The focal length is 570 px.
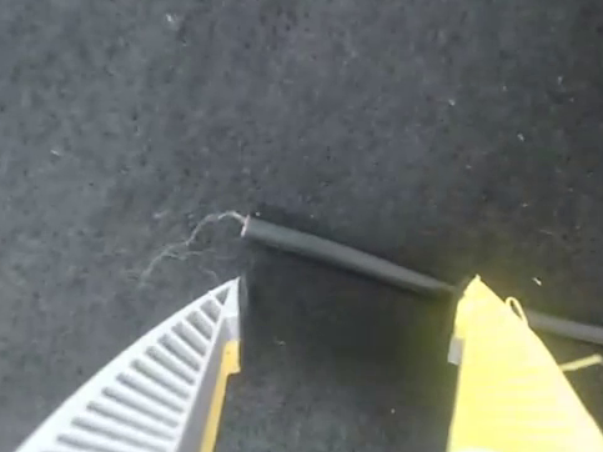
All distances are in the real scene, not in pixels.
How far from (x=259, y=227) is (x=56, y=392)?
0.060m

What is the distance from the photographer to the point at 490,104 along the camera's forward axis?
112 mm

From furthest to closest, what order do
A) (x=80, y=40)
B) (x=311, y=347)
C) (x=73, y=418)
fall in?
(x=311, y=347), (x=80, y=40), (x=73, y=418)

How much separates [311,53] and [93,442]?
76 mm

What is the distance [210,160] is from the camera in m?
0.114

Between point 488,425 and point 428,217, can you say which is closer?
point 488,425

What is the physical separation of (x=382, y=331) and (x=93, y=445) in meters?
0.067

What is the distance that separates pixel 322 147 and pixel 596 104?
0.180 feet

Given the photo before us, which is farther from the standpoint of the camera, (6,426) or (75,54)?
(6,426)

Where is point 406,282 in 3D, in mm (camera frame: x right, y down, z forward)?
(23, 12, 123)

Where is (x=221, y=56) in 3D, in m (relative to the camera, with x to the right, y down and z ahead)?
(-0.015, -0.032, 0.108)

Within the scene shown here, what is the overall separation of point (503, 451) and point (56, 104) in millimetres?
98

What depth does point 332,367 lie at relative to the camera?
0.129 m

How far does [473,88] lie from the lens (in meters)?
0.111

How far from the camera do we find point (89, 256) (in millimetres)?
119

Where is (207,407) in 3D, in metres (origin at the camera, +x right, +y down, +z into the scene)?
(-0.015, 0.029, 0.093)

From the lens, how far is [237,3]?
10.5 cm

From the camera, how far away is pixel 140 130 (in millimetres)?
111

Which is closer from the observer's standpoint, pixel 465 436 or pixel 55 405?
pixel 465 436

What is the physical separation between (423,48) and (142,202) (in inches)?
2.50

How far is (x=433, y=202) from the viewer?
0.118 metres

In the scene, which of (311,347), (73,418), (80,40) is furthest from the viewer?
(311,347)

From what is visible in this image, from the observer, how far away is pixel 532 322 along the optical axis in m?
0.127
